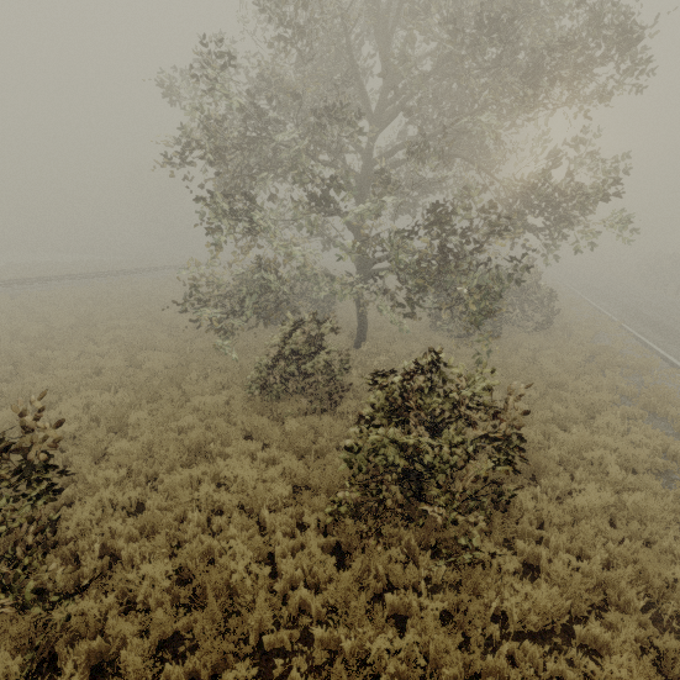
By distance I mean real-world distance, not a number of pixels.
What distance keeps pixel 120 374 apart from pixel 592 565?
13127mm

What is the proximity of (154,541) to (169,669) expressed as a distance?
2402 mm

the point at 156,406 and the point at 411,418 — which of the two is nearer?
the point at 411,418

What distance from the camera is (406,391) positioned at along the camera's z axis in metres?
6.36

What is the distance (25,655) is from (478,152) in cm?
1969

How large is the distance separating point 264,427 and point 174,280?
83.8ft

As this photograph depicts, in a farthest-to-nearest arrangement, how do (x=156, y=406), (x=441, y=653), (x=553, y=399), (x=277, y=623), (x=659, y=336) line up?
(x=659, y=336) → (x=553, y=399) → (x=156, y=406) → (x=277, y=623) → (x=441, y=653)

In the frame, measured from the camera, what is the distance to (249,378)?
10962 mm

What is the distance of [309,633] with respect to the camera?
16.5ft

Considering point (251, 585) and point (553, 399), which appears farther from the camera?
point (553, 399)

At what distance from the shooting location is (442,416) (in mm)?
6489

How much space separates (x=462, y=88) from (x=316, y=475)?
14205mm

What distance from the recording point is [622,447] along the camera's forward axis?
8.78 metres

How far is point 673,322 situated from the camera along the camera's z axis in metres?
22.8

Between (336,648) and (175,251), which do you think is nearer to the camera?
(336,648)

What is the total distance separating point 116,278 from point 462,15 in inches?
1180

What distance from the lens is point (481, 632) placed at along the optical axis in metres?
5.10

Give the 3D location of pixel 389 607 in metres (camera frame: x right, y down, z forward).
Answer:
(0.68, 3.70, 5.27)

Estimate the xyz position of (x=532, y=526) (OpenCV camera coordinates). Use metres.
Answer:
(3.33, 3.24, 6.63)

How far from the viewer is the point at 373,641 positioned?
15.5 feet

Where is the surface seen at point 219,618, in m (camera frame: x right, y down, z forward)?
(-1.57, 3.63, 4.99)

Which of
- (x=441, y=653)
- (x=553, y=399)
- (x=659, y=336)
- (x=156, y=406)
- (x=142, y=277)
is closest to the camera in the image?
(x=441, y=653)

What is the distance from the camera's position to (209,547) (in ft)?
20.1
